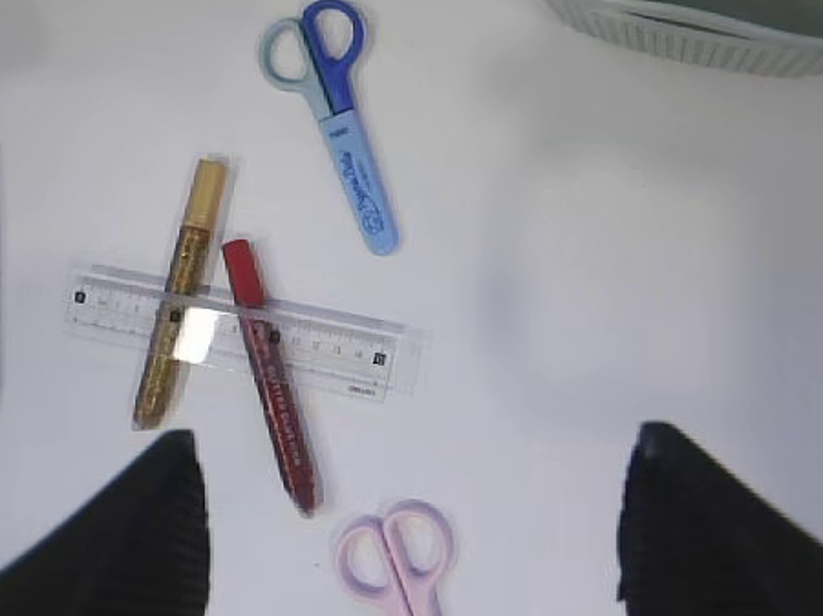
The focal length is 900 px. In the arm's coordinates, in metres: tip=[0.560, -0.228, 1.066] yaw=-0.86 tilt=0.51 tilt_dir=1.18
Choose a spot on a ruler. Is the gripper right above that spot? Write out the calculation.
Ruler: at (231, 333)
Spot straight below the gripper: (549, 334)
Error right in the picture ≈ -0.147 m
Error up in the picture ≈ -0.001 m
Picture right, in the arm's axes = (cos(yaw), sin(yaw)) = (cos(-0.86), sin(-0.86)) = (0.652, -0.758)
Picture up, in the arm's axes = (-sin(yaw), cos(yaw)) = (0.758, 0.652)
Move = error right × picture right + error up × picture up = -0.147 × (0.652, -0.758) + (-0.001) × (0.758, 0.652) = (-0.097, 0.111) m
New position = tip + move = (0.560, -0.228) + (-0.097, 0.111) = (0.463, -0.117) m
Length of the move = √((-0.097)² + 0.111²) = 0.147 m
Lined up (within 0.02 m)? 0.147 ≥ 0.02, so no
